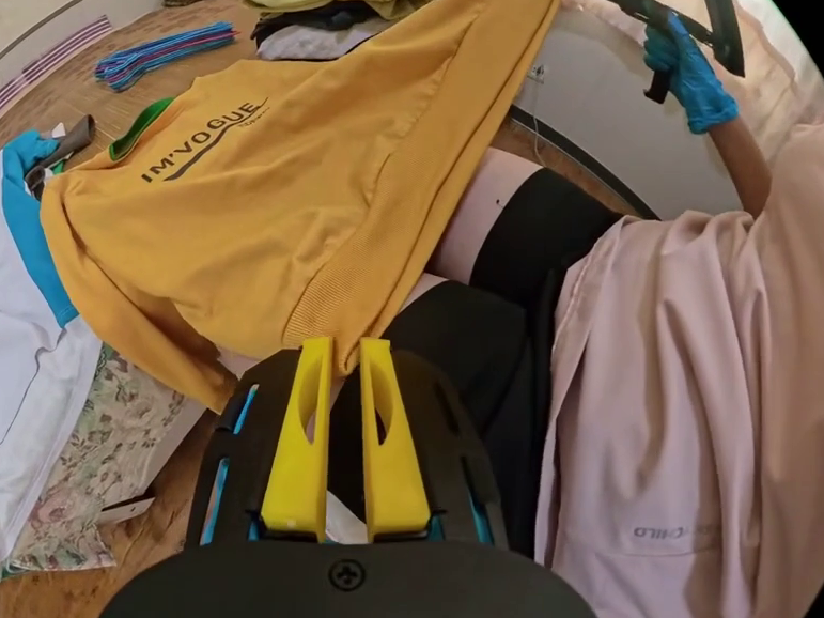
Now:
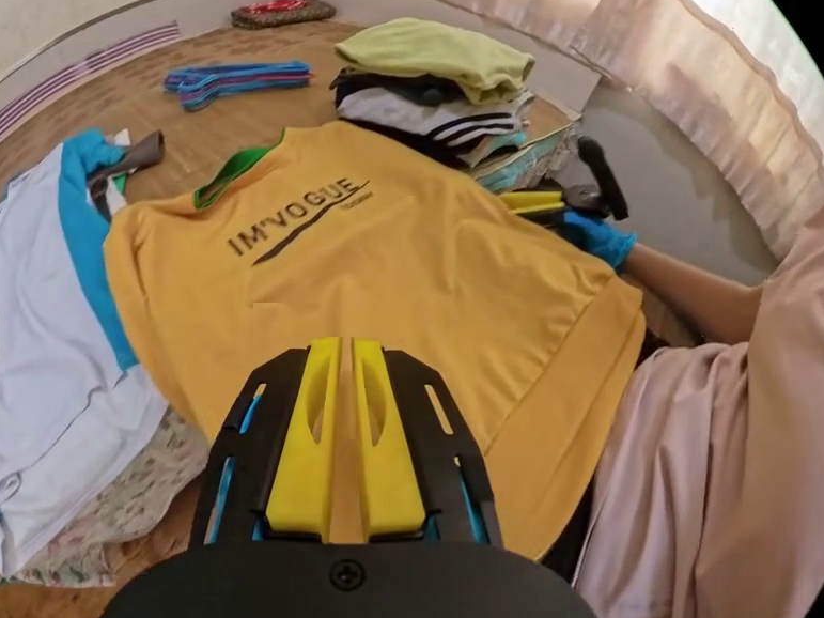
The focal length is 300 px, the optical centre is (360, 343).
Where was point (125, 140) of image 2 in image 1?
[60, 132]
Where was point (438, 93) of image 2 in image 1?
[347, 15]
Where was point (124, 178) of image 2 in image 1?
[61, 165]
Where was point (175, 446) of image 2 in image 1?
[127, 399]
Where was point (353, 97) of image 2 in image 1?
[269, 40]
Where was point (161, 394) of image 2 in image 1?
[98, 337]
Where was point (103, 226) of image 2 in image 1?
[40, 207]
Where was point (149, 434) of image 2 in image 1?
[89, 381]
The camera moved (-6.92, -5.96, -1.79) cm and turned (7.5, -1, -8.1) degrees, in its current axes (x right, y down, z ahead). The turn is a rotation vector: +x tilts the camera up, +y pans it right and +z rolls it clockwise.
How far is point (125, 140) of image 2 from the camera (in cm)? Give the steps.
Match in image 1: (60, 132)
Lens distortion: too large to triangulate
Estimated depth ≈ 43.0 cm
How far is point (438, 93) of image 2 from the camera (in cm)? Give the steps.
Match in image 1: (347, 15)
Lens distortion: too large to triangulate
Estimated depth ≈ 36.3 cm
